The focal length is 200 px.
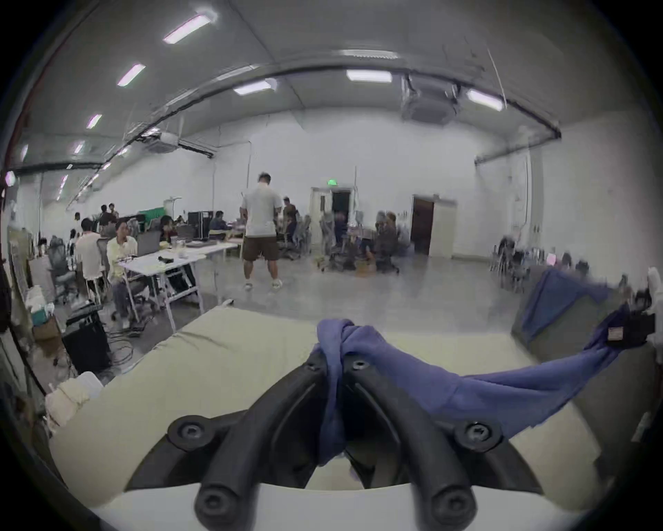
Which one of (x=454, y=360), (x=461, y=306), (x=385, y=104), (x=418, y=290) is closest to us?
(x=454, y=360)

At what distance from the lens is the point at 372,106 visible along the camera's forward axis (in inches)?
211.88

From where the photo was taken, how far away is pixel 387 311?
239.8 centimetres

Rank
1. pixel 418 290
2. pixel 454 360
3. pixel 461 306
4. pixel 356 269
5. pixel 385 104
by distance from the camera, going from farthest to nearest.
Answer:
pixel 385 104 > pixel 356 269 > pixel 418 290 > pixel 461 306 > pixel 454 360

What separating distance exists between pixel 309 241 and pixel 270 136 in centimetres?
457.7

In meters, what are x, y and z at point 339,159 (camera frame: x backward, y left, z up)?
(-6.130, -0.266, 3.676)

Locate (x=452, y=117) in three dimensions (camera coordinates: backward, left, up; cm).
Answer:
(-252.7, -227.0, 278.5)

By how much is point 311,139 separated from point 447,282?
626.6 centimetres

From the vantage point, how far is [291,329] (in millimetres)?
1024

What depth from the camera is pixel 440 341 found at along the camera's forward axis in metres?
0.928

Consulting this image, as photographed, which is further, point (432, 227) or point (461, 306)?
point (432, 227)

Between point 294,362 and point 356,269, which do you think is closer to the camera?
point 294,362

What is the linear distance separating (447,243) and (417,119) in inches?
181.08

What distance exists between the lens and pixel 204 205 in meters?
7.307

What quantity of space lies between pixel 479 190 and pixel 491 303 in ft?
16.965

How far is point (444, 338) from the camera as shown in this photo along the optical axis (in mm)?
948

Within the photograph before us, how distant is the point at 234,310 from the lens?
115.9cm

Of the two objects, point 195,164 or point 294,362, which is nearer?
point 294,362

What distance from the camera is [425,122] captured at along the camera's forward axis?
2.990 m

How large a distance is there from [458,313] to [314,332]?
2318mm

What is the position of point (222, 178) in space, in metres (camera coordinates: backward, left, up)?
(-6.905, 4.574, 3.651)

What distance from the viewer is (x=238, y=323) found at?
1.017m

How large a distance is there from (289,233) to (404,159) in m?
4.648
